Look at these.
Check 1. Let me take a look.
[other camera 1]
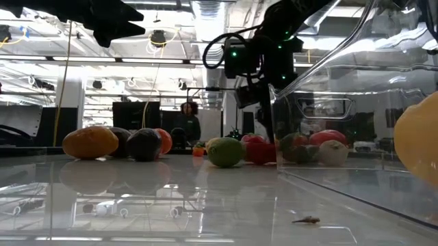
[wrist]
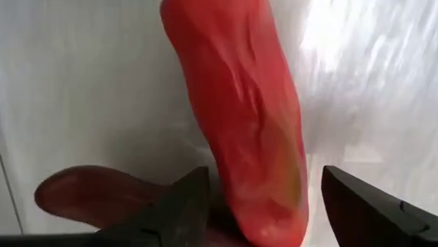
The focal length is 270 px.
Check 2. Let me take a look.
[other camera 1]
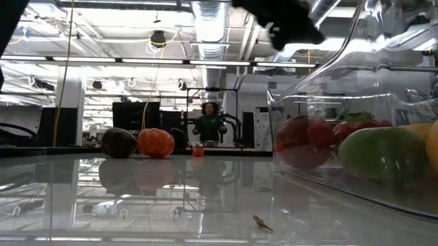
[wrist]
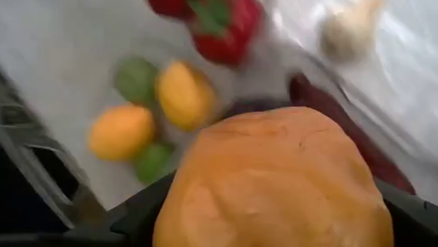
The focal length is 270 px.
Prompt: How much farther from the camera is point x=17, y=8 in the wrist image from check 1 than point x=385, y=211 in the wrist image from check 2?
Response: 2.1 in

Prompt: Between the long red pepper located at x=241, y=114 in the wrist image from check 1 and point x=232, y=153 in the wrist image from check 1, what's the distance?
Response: 0.6 in

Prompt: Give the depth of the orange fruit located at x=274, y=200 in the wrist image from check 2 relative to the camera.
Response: 2.4 in

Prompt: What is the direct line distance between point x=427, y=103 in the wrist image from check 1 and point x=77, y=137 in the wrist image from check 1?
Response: 6.1 in

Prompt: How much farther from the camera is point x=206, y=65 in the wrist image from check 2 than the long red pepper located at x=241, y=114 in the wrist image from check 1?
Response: 8.2 in

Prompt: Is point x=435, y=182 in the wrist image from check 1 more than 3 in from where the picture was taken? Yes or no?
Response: yes

